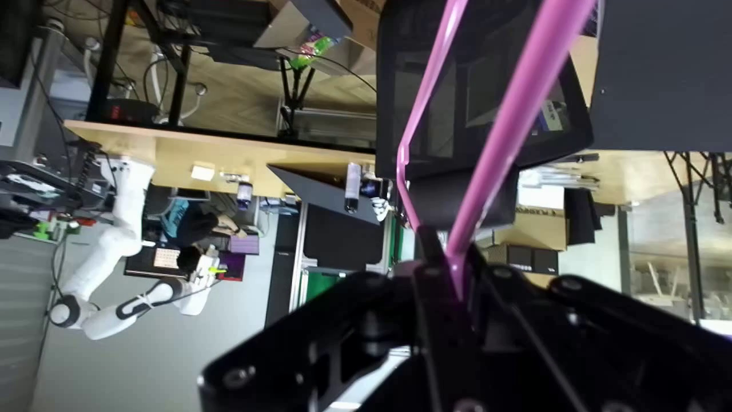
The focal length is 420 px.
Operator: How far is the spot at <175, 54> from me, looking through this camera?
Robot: 2.14 m
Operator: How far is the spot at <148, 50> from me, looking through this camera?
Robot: 2.41 m
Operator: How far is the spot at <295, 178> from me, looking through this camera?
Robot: 1.78 m
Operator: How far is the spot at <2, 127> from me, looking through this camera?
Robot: 2.00 m
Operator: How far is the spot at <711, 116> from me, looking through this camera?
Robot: 0.75 m
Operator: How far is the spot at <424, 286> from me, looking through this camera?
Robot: 0.12 m
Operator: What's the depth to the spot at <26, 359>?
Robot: 3.90 m
